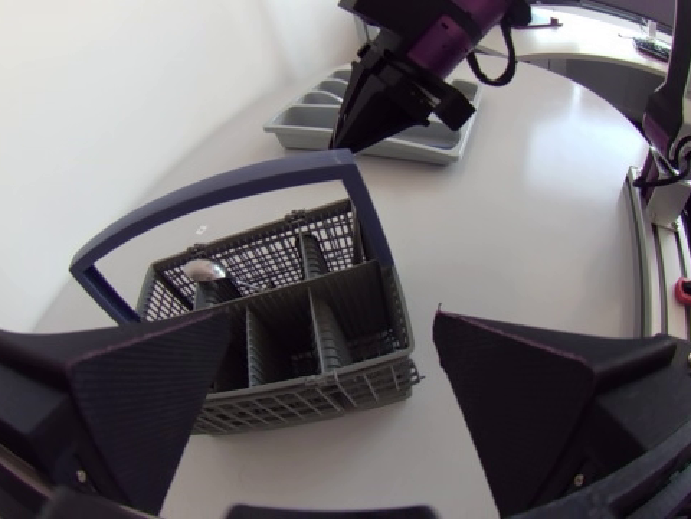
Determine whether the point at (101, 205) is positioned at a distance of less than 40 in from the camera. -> Yes.
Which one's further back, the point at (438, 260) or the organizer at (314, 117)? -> The organizer at (314, 117).
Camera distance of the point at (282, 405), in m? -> 0.215 m.
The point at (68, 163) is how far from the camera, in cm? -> 45.6 cm.
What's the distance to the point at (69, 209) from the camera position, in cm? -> 48.6 cm.
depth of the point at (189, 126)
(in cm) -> 68.8 cm.
